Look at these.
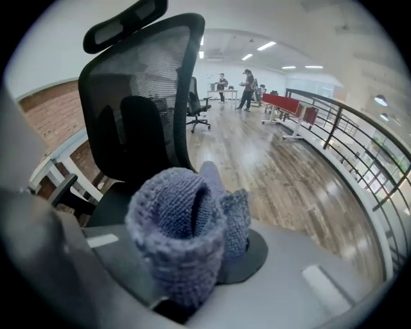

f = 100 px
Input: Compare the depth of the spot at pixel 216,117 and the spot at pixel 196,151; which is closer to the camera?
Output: the spot at pixel 196,151
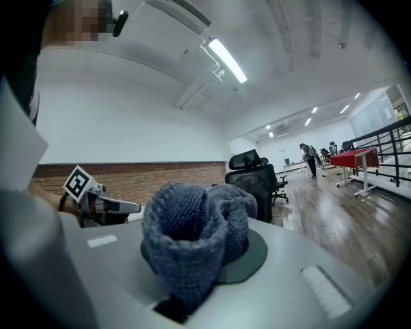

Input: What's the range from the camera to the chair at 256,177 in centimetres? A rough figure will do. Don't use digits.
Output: eighty-six centimetres
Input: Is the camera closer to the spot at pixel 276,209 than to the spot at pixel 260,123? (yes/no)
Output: yes
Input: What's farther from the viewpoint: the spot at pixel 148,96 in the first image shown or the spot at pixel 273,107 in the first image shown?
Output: the spot at pixel 273,107 in the first image shown
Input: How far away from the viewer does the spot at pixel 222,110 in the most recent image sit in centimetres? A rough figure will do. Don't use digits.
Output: three hundred ten centimetres
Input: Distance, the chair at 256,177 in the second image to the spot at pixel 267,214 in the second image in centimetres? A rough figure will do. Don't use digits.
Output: thirty-four centimetres
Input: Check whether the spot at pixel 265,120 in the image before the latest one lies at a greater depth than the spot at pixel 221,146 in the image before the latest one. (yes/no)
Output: yes
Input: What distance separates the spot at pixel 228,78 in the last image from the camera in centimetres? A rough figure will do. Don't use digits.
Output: one hundred eighty-nine centimetres
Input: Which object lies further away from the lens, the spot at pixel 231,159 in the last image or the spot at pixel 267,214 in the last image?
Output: the spot at pixel 231,159 in the last image
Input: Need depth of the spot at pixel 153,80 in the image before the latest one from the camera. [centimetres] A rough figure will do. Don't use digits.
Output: eighteen centimetres
